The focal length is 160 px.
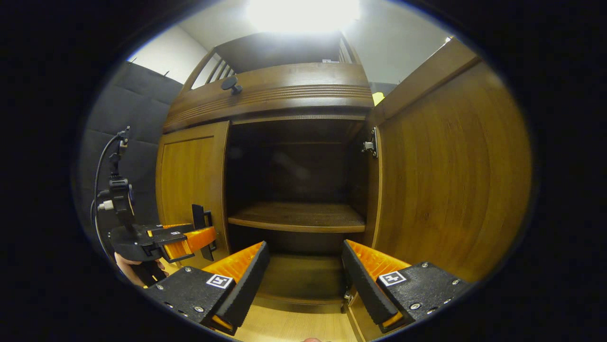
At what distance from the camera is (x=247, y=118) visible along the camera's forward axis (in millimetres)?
264

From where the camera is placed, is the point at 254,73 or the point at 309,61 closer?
the point at 254,73

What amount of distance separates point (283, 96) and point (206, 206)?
0.287 m

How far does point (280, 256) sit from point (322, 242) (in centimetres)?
20.0

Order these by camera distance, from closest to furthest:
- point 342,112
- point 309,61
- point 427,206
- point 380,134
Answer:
point 427,206 → point 380,134 → point 342,112 → point 309,61

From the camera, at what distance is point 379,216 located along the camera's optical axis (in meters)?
0.193

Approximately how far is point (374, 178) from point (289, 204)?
0.297m

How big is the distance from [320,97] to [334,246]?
2.099ft

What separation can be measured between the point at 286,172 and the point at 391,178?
1.549 ft

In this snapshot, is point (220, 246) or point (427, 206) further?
point (220, 246)

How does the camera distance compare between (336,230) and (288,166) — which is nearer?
(336,230)

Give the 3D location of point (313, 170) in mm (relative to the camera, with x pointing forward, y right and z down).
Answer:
(594, 35, -20)

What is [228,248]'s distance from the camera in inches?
9.70

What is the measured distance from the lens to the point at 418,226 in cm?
10.9

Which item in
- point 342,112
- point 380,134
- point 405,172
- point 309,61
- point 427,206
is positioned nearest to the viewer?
point 427,206

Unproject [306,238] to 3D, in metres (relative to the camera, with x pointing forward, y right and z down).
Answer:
(0.613, 0.010, 0.318)

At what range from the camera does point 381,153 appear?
0.643ft

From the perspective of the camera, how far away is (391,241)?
15.1 centimetres

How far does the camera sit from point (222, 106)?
265 millimetres

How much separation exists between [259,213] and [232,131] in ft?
0.704

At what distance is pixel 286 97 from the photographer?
0.249 meters

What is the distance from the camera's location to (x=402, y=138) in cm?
14.2

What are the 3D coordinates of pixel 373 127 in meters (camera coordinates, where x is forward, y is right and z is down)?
(0.210, 0.109, -0.084)
